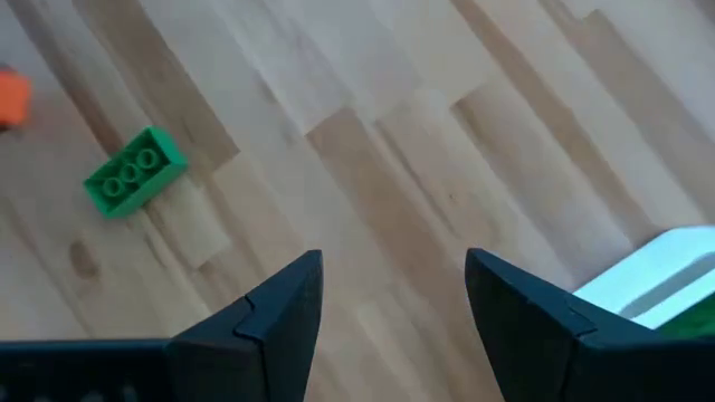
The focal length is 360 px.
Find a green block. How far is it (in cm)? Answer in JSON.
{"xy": [132, 178], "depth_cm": 25.4}
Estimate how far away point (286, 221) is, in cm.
26.2
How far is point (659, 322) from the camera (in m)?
0.225
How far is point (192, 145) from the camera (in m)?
0.268
